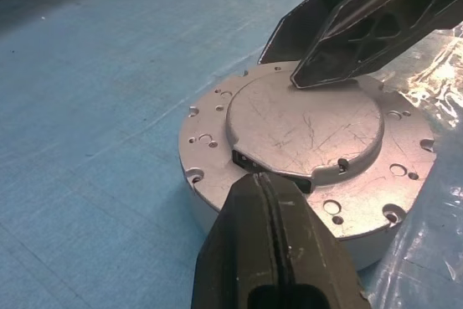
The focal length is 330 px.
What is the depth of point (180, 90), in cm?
22.2
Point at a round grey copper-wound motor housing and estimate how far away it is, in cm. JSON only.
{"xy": [350, 140], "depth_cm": 10.9}
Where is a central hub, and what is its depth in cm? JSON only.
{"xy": [318, 134], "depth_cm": 11.2}
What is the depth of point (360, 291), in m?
0.058
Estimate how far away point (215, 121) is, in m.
0.131
